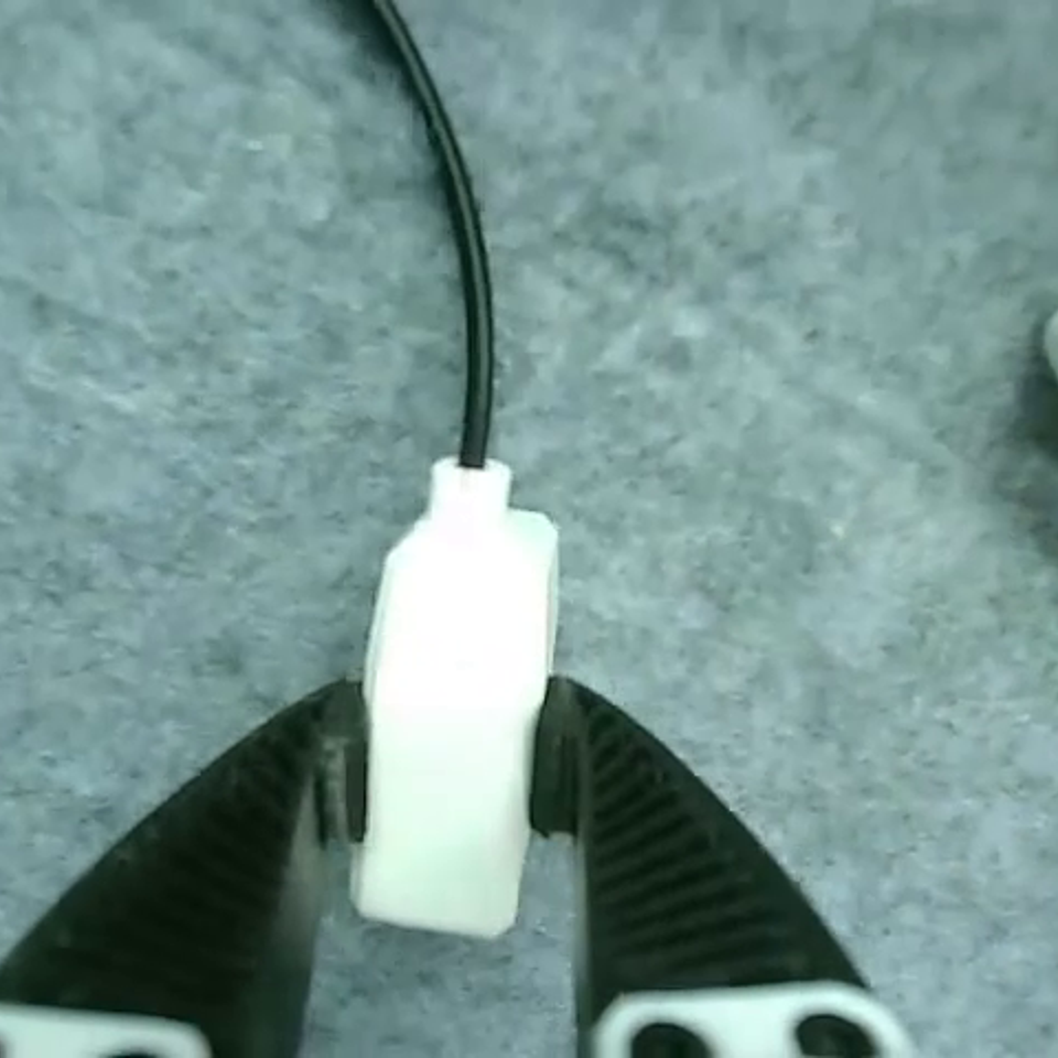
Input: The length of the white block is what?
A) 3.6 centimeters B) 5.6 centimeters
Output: B
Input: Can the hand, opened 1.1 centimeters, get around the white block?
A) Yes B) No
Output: B
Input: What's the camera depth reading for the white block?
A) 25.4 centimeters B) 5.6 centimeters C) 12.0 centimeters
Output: C
